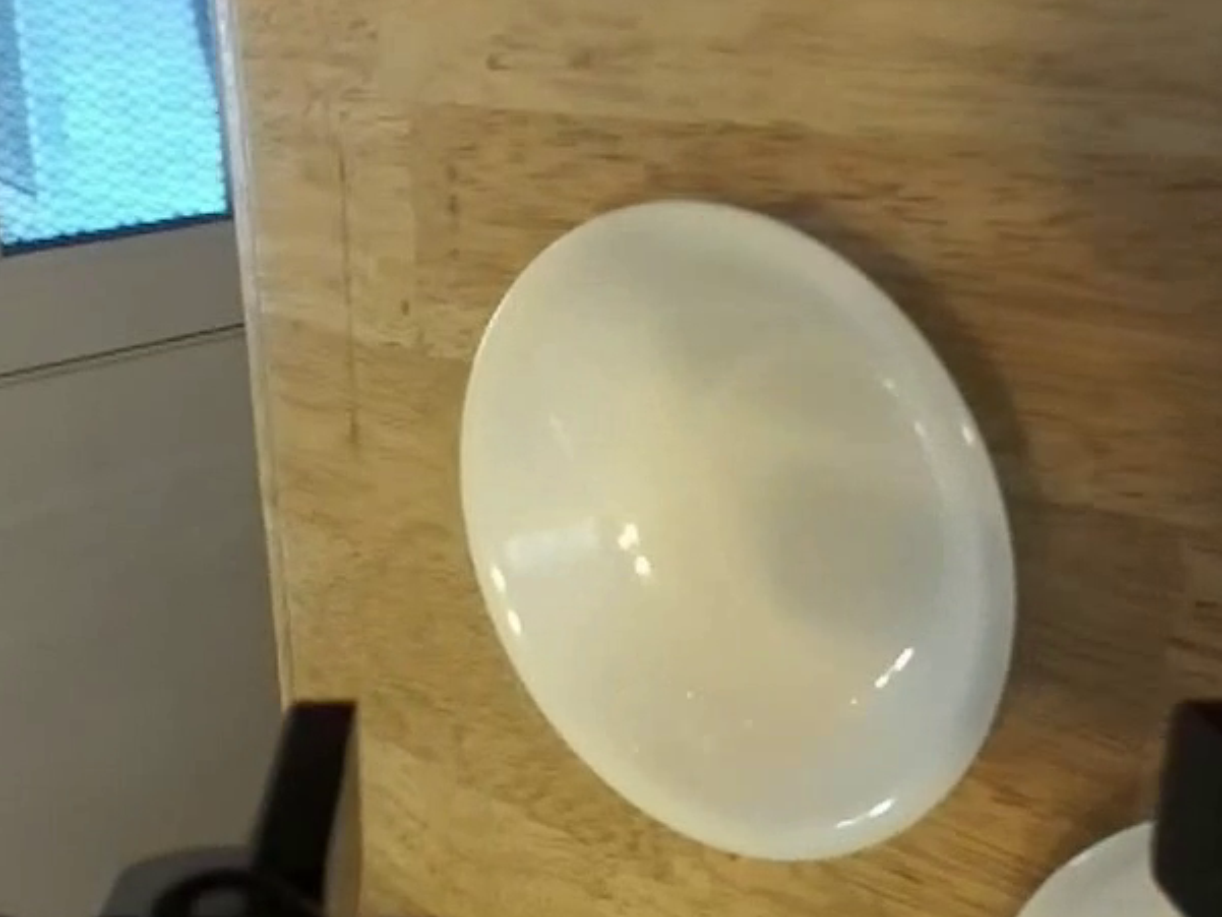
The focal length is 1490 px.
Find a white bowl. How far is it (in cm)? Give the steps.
Location: (724, 462)
Edges: (584, 224), (888, 834)
Apparent size = √((888 − 584)² + (834 − 224)²) = 682 px
Real size ≈ 13.2 cm
Depth = focal length × real size / apparent size = 1490 × 13.2 / 682 = 28.8 cm
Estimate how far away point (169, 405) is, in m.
1.525
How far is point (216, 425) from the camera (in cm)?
156.7
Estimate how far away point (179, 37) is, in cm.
147.0
